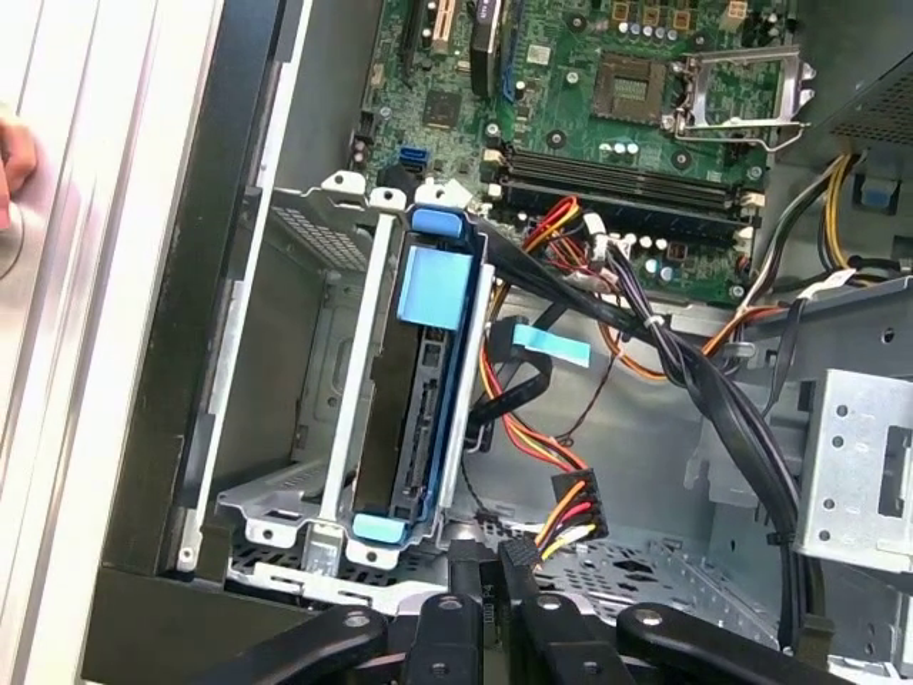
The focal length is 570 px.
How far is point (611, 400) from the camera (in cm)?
34.4
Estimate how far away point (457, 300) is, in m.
0.195
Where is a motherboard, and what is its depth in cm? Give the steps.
Location: (531, 100)
Edge pixels: (367, 89), (766, 155)
Apparent span = √((766 - 367)² + (155 - 89)²) = 404 px
Actual span ≈ 24.3 cm
Depth = focal length · actual span / apparent span = 570 · 24.3 / 404 = 34.3 cm
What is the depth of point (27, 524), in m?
0.358
